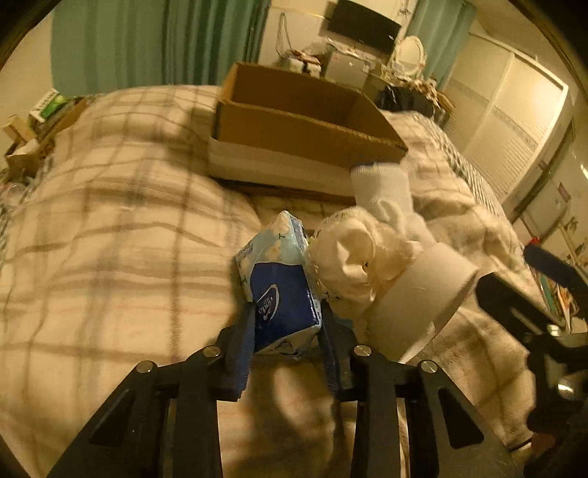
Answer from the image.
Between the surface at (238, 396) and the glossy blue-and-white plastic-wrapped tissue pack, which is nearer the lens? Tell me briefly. The surface at (238, 396), by the look of it.
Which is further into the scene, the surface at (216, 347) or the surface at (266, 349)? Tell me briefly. The farther one is the surface at (266, 349).
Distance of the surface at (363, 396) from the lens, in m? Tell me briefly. Depth: 0.060 m.
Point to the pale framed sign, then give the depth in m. I can't tell, because I don't see any pale framed sign.
